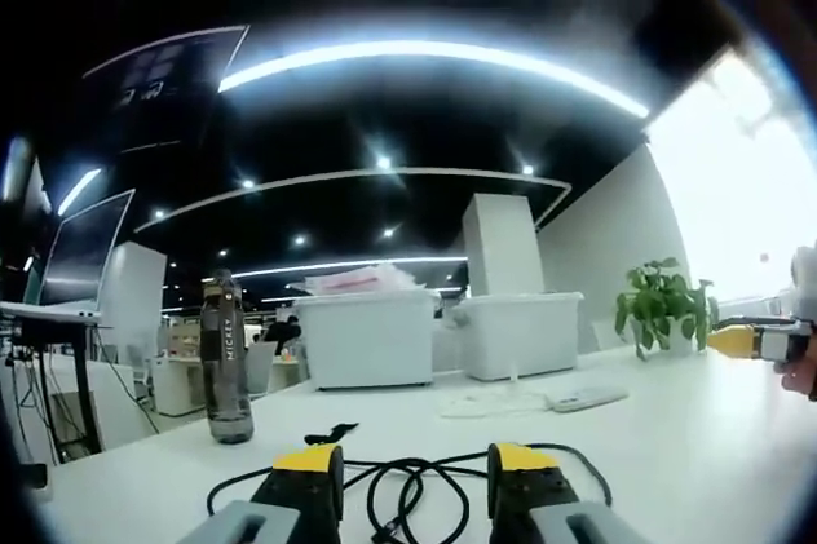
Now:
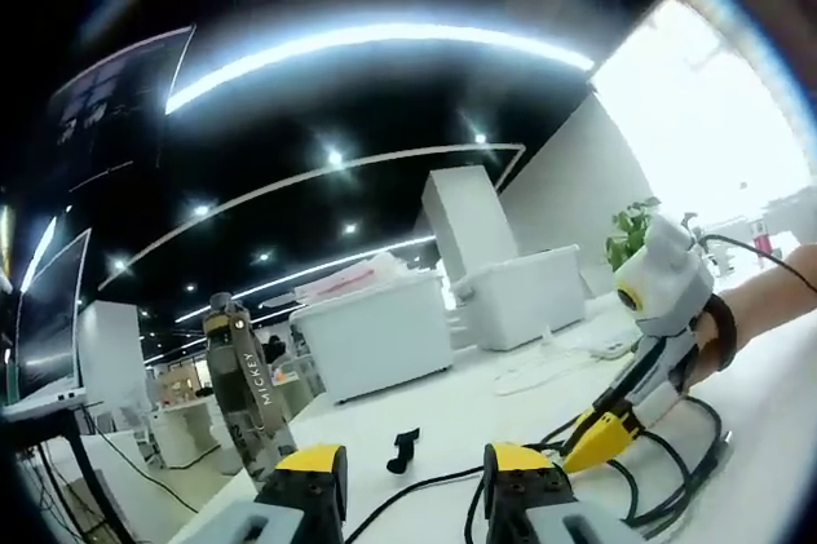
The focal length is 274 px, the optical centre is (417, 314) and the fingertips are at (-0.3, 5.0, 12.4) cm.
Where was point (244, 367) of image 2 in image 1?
[222, 329]
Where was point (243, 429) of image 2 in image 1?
[214, 379]
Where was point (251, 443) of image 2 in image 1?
[218, 393]
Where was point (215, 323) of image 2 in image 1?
[212, 291]
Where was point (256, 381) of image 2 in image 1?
[227, 341]
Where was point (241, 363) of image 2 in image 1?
[220, 325]
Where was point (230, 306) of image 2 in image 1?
[226, 281]
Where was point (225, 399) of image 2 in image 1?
[204, 351]
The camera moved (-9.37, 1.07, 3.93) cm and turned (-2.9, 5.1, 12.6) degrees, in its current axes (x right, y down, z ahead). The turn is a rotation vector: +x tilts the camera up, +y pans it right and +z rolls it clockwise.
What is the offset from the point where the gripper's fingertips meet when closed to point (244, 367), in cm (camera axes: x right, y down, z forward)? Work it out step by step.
Same point in image 1: (222, 329)
Lens distortion: too large to triangulate
Depth by eye ≈ 21.8 cm
Right of the camera ≈ -16.3 cm
Down from the camera ≈ 5.1 cm
From the fingertips = (right, down, depth) - fingertips = (-16.3, 5.1, 21.8) - (-0.3, 5.0, 12.4) = (-16.0, 0.1, 9.4) cm
If I closed now, would that point be between the fingertips? no
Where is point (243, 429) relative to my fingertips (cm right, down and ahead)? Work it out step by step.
Same point in image 1: (214, 379)
Lens distortion: too large to triangulate
Depth by eye ≈ 22.2 cm
Right of the camera ≈ -17.9 cm
Down from the camera ≈ 11.9 cm
From the fingertips = (right, down, depth) - fingertips = (-17.9, 11.9, 22.2) - (-0.3, 5.0, 12.4) = (-17.6, 6.9, 9.8) cm
If I closed now, would that point be between the fingertips? no
